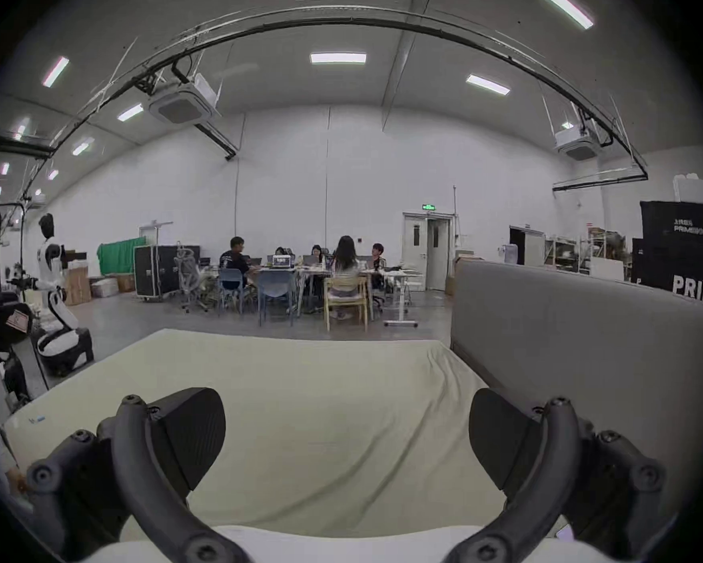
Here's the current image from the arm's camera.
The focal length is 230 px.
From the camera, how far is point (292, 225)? About 5.713 m
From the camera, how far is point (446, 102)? About 4.774 m
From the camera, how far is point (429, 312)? About 4.082 m
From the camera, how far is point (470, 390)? About 0.771 m
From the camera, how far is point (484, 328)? About 0.904 m
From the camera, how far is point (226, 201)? About 5.538 m
